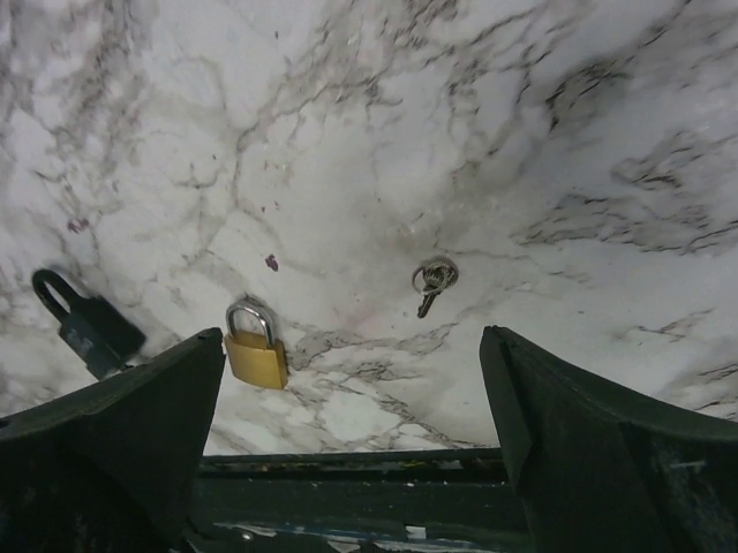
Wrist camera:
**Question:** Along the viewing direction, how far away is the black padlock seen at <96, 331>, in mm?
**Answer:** ~300 millimeters

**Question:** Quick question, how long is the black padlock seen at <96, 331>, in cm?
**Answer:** ~9.0 centimeters

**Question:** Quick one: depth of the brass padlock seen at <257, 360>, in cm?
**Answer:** ~26.2 centimeters

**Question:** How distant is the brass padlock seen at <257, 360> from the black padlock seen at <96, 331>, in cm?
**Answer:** ~12.5 centimeters

